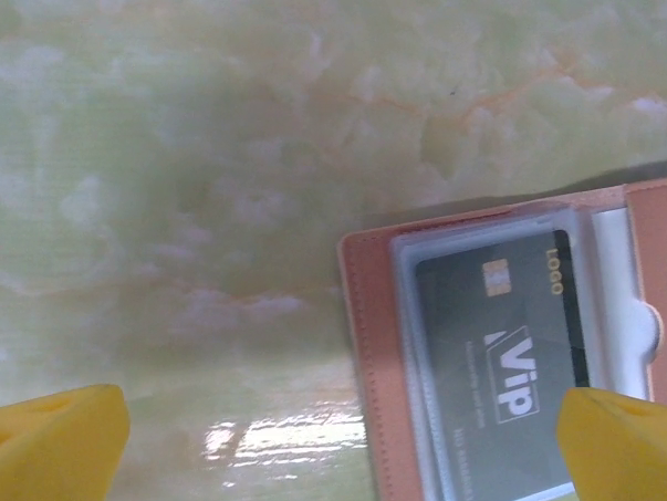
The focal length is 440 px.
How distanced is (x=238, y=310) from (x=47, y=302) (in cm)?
5.5

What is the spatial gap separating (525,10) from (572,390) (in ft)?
0.42

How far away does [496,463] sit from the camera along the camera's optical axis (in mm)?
148

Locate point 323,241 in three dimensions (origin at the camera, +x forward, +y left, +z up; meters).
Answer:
(0.139, 0.003, 0.003)

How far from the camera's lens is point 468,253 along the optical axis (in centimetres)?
14.1

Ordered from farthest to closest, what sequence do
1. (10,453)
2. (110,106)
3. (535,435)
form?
(535,435)
(110,106)
(10,453)

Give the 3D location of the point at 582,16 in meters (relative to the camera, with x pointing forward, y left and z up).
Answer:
(0.150, -0.088, 0.083)

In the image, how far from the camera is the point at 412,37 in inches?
5.51

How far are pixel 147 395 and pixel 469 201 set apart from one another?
120 mm

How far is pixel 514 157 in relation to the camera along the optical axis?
14.8cm

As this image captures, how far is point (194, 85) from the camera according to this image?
0.13 meters

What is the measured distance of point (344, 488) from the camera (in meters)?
0.14

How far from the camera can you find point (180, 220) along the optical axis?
13.1cm

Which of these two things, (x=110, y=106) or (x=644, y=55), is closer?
(x=110, y=106)

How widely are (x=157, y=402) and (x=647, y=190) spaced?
0.18 m

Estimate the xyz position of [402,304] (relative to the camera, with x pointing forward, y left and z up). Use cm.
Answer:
(14.3, -2.3, -1.8)

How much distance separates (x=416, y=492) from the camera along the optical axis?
14.9 centimetres

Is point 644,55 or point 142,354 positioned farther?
point 644,55

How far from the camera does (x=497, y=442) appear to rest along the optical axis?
0.485 feet

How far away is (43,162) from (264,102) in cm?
6.6

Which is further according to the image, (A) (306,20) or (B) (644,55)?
(B) (644,55)

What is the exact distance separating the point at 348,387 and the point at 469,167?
8.4 centimetres

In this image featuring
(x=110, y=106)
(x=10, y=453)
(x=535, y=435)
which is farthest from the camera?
(x=535, y=435)
